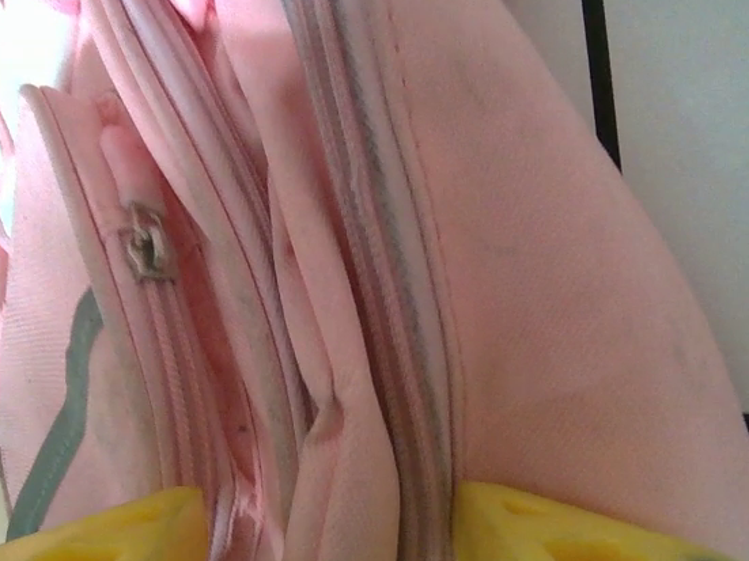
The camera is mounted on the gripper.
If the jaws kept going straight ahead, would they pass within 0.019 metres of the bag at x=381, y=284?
No

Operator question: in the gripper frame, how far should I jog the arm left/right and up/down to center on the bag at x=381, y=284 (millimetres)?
Right 8 millimetres and up 38 millimetres

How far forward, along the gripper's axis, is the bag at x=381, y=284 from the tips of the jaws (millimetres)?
12 millimetres

